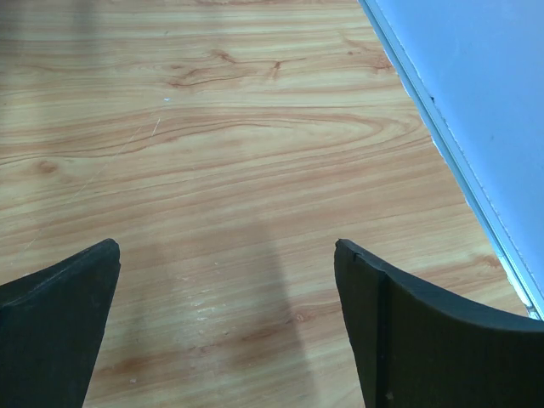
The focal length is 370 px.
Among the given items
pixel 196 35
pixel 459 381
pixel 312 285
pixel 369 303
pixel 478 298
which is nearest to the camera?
pixel 459 381

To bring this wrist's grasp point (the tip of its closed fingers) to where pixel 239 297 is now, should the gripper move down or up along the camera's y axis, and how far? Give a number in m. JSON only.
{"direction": "down", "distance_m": 0.031}

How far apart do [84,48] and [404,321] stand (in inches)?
9.60

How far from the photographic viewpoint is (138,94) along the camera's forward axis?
0.225 m

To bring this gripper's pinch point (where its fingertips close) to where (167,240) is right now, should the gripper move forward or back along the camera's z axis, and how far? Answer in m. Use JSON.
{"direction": "forward", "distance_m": 0.045}

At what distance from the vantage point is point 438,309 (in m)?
0.081

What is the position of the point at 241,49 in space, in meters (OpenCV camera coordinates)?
(-0.022, -0.113, 0.265)

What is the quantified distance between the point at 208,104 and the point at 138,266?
0.114 m

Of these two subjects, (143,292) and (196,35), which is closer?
(143,292)

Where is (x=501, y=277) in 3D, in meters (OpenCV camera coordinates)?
(0.147, 0.047, 0.247)

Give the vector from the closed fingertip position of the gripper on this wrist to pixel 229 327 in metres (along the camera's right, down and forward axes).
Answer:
(-0.003, 0.044, 0.036)

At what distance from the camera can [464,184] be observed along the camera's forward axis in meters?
0.339

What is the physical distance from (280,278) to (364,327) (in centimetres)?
8.9

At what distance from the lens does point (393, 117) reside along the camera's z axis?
0.280 m

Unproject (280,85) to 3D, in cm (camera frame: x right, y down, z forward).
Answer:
(0.5, -8.5, 26.1)

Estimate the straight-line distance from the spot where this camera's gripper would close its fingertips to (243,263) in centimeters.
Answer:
5.4

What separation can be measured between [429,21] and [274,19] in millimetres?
171

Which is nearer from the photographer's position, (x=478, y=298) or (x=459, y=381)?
(x=459, y=381)

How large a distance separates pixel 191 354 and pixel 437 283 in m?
0.153

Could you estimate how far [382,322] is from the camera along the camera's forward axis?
10.2cm

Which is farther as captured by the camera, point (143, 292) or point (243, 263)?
point (243, 263)

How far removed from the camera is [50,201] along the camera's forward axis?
183mm

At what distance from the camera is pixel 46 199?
0.598 feet

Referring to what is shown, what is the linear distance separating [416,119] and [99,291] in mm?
253

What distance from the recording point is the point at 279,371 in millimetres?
183

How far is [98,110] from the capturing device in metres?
0.212

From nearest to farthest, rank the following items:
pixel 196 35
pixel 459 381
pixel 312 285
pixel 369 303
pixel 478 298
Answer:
1. pixel 459 381
2. pixel 369 303
3. pixel 312 285
4. pixel 478 298
5. pixel 196 35
